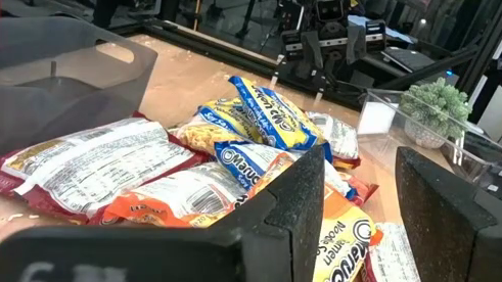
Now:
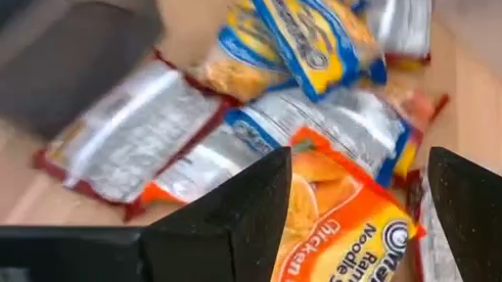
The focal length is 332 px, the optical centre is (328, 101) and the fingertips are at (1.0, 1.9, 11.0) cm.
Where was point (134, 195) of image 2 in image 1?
[98, 206]
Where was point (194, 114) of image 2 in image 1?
[174, 153]
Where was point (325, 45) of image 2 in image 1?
[291, 122]
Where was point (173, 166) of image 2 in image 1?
[152, 181]
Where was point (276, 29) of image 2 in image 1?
[255, 105]
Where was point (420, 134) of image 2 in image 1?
[360, 199]
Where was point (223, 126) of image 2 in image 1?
[199, 166]
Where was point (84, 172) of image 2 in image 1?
[48, 177]
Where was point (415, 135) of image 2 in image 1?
[357, 197]
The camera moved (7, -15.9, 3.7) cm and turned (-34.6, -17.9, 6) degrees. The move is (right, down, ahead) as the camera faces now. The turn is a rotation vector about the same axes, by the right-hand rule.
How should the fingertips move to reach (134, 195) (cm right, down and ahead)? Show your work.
Match in image 1: (98, 206)
Lens distortion: small
Corrected for the turn = (98, 206) rotated by (34.6, 17.9, -6) degrees = (232, 13)
Parallax in y = 13 − 195 = -182 px
Pixels from centre = 13 − 101 = -88 px
Depth = (focal length × move down − pixels from centre × move ahead) / parallax = (332 × (-15.9) − (-88) × 3.7) / (-182) = (-5278.8 − (-325.6)) / (-182) = -4953.2 / (-182) = 27.2 cm
Right of the camera = (x − centre x) × depth / focal length = (134 − 328) × 27.2 / 332 = -15.9 cm
Down from the camera = (y − centre y) × depth / focal length = (195 − 101) × 27.2 / 332 = 7.7 cm
From the fingertips = (right, down, depth) − fingertips = (-15.9, 7.7, 27.2) − (1.0, 1.9, 11.0) = (-16.9, 5.8, 16.2) cm
Between the fingers? no
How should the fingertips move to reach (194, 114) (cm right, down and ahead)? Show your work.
Match in image 1: (174, 153)
Lens distortion: small
Corrected for the turn = (174, 153) rotated by (34.6, 17.9, -6) degrees = (278, -44)
Parallax in y = -44 − 114 = -158 px
Pixels from centre = -44 − 101 = -145 px
Depth = (focal length × move down − pixels from centre × move ahead) / parallax = (332 × (-15.9) − (-145) × 3.7) / (-158) = (-5278.8 − (-536.5)) / (-158) = -4742.3 / (-158) = 30.0 cm
Right of the camera = (x − centre x) × depth / focal length = (194 − 328) × 30.0 / 332 = -12.1 cm
Down from the camera = (y − centre y) × depth / focal length = (114 − 101) × 30.0 / 332 = 1.2 cm
From the fingertips = (right, down, depth) − fingertips = (-12.1, 1.2, 30.0) − (1.0, 1.9, 11.0) = (-13.1, -0.7, 19.0) cm
Between the fingers? no
